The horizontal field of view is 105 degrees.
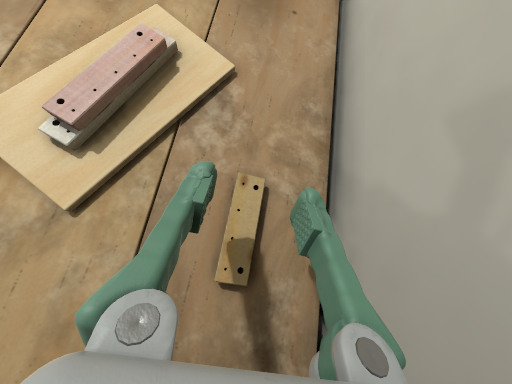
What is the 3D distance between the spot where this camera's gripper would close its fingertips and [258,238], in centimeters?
6.9

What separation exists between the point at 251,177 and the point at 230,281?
95 mm

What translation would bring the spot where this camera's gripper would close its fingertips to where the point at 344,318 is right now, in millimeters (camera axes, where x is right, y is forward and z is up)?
(32, -66, -43)

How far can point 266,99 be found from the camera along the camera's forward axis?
233 mm

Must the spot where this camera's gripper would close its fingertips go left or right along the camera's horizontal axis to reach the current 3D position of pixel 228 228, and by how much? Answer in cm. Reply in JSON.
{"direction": "left", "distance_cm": 2.5}

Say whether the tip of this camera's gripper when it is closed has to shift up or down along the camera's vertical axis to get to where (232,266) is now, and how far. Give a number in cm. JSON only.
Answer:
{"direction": "down", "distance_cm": 6.2}

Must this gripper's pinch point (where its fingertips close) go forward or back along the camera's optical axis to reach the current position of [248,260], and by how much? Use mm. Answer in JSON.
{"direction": "forward", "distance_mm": 36}

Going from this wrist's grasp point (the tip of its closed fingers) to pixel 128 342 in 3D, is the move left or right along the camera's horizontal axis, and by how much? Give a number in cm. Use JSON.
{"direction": "left", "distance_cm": 2.8}

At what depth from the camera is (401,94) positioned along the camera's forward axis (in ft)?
0.51

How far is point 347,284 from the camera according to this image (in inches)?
3.12

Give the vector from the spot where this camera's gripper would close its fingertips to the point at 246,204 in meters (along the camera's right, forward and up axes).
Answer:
(-0.009, 0.049, -0.010)

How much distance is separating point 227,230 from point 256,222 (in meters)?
0.03

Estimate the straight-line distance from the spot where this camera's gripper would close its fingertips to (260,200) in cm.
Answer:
5.3

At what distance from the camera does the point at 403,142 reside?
14.3cm

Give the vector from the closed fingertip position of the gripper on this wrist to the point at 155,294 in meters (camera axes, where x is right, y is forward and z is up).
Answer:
(-0.028, -0.082, -0.026)

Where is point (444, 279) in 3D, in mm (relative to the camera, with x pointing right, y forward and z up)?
(96, 100, -45)

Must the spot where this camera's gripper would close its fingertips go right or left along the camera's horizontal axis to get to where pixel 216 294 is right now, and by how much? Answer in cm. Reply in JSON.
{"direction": "left", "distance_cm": 3.4}

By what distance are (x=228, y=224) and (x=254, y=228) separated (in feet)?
0.08

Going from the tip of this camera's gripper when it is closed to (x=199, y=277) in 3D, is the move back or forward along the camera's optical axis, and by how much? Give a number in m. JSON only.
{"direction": "forward", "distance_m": 0.036}

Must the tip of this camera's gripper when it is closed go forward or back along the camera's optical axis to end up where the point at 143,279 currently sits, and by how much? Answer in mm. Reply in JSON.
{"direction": "back", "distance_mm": 77}
